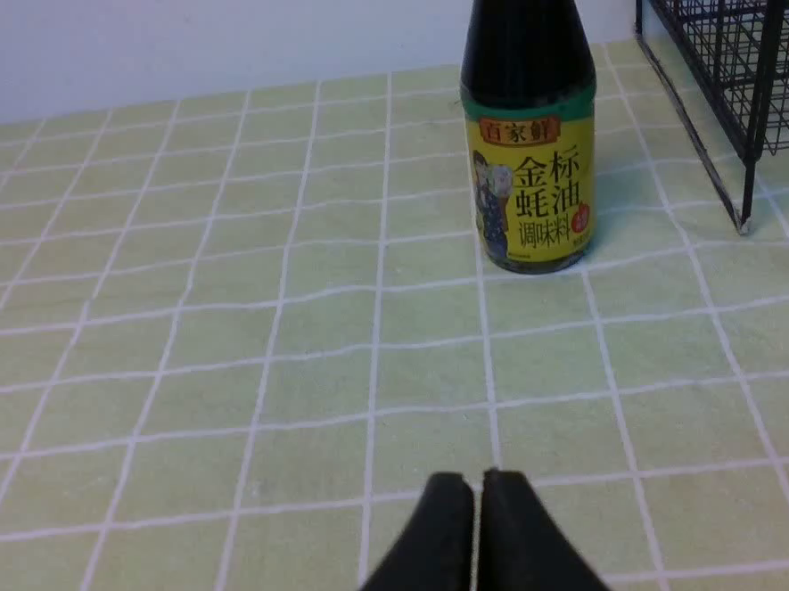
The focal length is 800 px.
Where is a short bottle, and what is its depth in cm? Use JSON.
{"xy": [530, 151], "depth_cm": 32.8}
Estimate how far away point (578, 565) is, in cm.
8.8
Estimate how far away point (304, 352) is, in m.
0.350
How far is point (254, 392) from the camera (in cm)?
33.5
